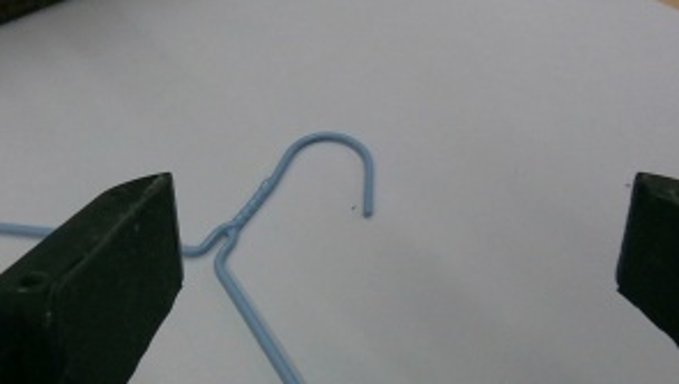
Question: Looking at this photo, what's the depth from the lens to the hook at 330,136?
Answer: Somewhere near 27.9 centimeters.

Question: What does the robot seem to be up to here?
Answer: It seems to be lining up its open gripper to pick up a blue wire hanger.

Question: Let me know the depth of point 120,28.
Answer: Estimated at 34.8 centimeters.

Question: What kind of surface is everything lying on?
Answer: A plain white or light grey surface

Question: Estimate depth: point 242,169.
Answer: The camera is 27.0 centimeters from point 242,169.

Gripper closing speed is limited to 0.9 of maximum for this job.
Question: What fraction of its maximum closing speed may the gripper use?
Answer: The gripper may close at up to 0.9 of its maximum speed.

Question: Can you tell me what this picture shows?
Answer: A blue wire clothes hanger lies on a pale, plain surface, seen between the two dark jaws of an open gripper.

